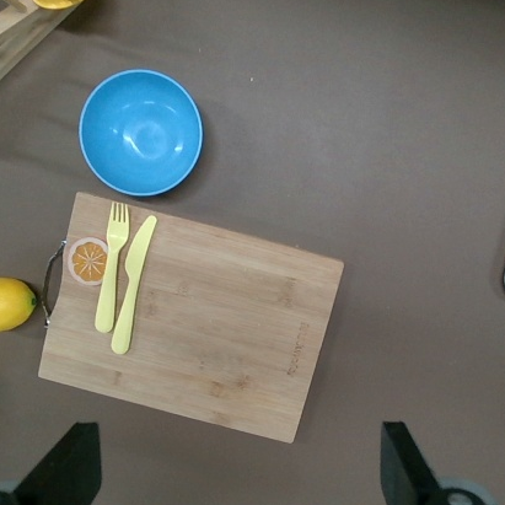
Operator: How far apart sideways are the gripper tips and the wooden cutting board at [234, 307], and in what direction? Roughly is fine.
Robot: Roughly 4 cm left.
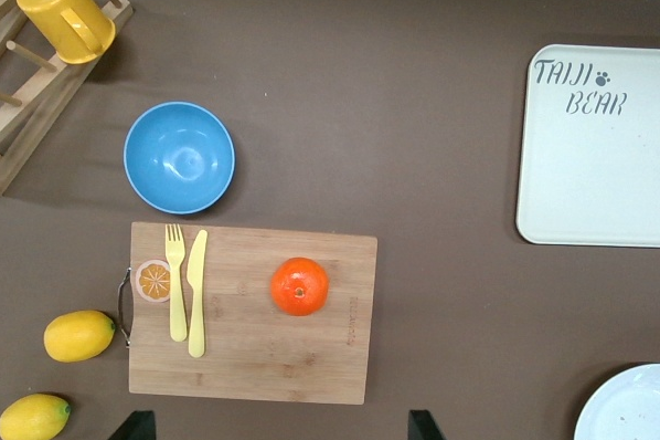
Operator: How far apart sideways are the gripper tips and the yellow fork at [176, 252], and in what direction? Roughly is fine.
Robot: Roughly 17 cm left.
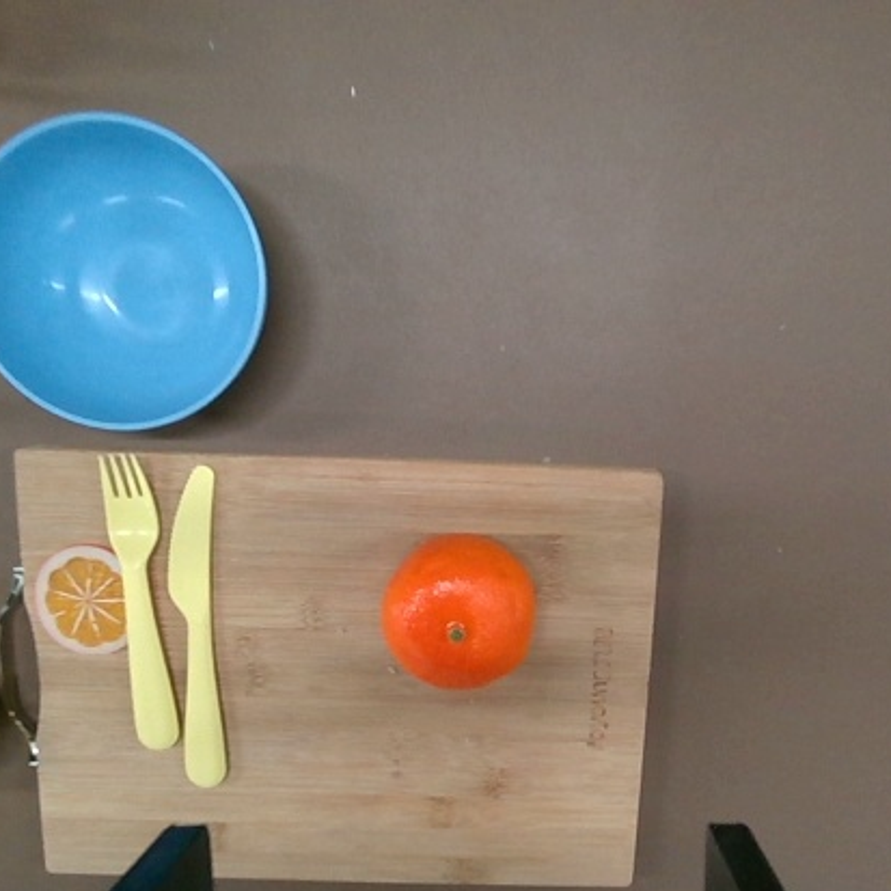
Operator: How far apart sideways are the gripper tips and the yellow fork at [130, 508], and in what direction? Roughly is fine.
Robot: Roughly 18 cm left.
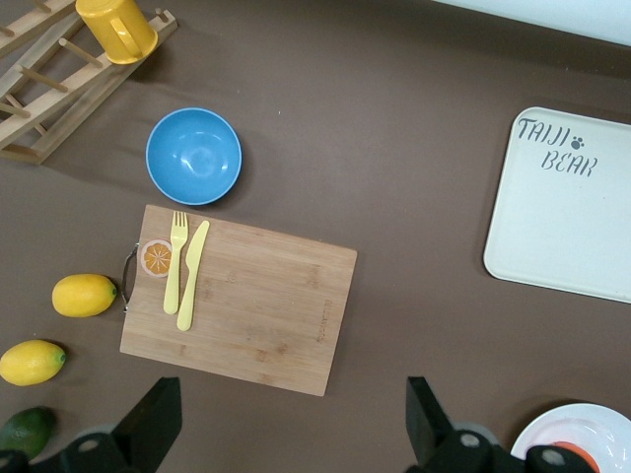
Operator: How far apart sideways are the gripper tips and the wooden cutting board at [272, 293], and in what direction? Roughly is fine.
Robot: Roughly 6 cm left.
